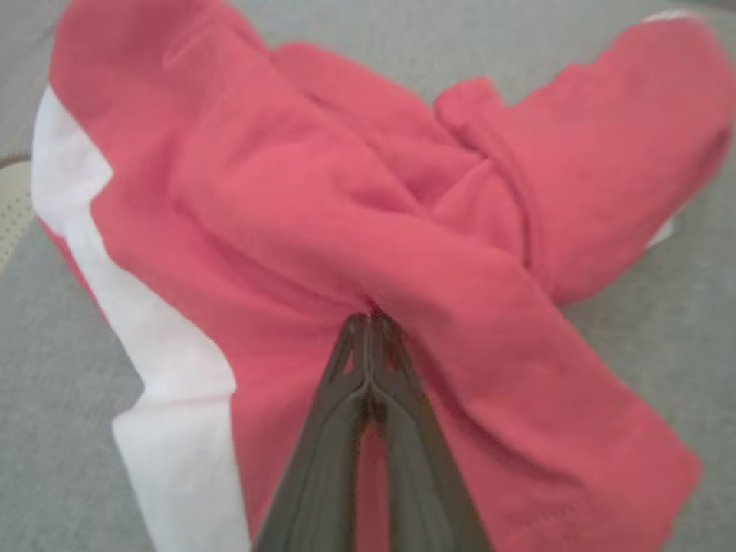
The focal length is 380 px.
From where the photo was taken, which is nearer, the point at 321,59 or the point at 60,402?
the point at 60,402

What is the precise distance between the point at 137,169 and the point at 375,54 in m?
0.118

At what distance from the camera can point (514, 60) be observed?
0.571ft

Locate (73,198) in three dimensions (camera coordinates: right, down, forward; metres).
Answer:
(-0.116, -0.031, 0.146)

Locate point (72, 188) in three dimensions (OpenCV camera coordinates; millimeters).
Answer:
(-118, -35, 148)

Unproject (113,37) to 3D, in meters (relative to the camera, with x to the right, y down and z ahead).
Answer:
(-0.103, -0.097, 0.150)

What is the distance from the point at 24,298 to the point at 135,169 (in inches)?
2.69

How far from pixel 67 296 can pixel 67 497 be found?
2.90 inches

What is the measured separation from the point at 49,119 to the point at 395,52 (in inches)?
6.06

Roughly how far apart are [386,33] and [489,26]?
0.167ft

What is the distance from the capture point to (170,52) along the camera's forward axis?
0.154 meters

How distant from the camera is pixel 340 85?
161 mm

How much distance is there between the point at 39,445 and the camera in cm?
11.9

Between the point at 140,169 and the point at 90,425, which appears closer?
the point at 90,425

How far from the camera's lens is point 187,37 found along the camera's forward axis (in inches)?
5.96

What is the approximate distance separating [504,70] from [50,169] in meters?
0.198

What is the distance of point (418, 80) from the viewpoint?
0.172 meters

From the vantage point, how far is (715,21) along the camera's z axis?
0.187 m

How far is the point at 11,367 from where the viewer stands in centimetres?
13.2

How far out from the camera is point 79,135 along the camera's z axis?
153 millimetres

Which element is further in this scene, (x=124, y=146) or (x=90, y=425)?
(x=124, y=146)
